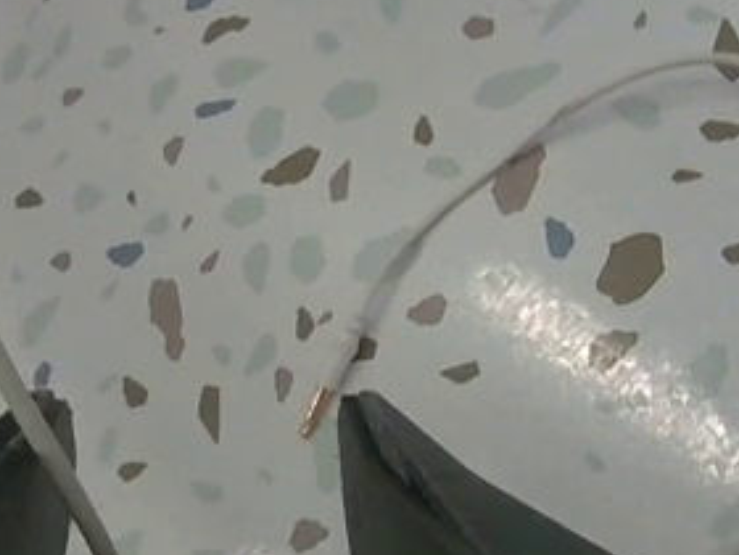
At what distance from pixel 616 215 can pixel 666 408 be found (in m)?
0.051

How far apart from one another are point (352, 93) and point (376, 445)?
0.215 m

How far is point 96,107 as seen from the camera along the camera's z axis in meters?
0.381

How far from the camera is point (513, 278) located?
0.273 m

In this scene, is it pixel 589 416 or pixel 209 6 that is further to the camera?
pixel 209 6

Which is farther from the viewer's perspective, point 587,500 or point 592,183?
point 592,183

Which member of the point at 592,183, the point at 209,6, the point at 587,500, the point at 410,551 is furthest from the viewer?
the point at 209,6

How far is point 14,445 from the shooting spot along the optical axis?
0.113m

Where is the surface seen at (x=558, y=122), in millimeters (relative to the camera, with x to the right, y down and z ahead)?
(49, -41, 286)

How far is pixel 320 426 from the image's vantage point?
0.920 feet

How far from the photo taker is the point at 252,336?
303 mm

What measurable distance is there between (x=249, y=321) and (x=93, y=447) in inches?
2.52

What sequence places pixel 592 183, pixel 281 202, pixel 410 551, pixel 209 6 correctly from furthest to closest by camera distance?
pixel 209 6 → pixel 281 202 → pixel 592 183 → pixel 410 551

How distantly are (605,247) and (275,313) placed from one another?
9.4 cm

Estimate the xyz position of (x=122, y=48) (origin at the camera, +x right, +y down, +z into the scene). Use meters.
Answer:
(-0.094, -0.087, 0.388)

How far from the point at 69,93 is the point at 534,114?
7.52 inches

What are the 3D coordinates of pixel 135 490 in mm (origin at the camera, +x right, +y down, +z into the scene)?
(-69, 63, 299)

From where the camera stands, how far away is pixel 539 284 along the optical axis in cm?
26.9

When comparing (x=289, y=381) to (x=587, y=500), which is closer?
(x=587, y=500)

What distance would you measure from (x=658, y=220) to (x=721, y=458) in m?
0.060

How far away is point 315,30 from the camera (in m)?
0.343

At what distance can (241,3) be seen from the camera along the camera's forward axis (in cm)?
36.6

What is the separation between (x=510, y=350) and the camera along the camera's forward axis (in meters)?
0.266
